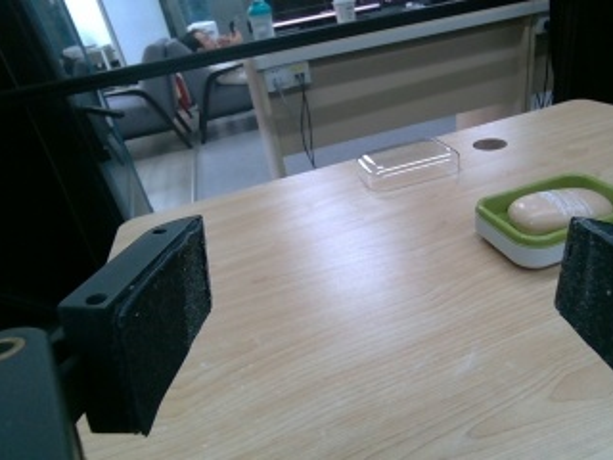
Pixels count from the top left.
Compute the depth of the point at (445, 81) in camera coordinates. (in mm) Number only. 1513
How far is the point at (334, 198) from where the picture was taken, in mm? Number only. 544
Would you say the point at (282, 229) sits under 1000 millimeters away from the camera? (Y/N) Y.
Depth of the point at (205, 33) minus depth of the point at (583, 190), in mm? Number only. 2931
Camera distance of the point at (341, 311), in mm? Number only. 360
What is the direct line distance between the point at (334, 198) and the point at (391, 229), in mm? Number only. 116
what depth is the point at (391, 229) at
(in mm) Number only. 451
need distance the point at (445, 81) to the point at (205, 33)
(in mm) Number only. 2422
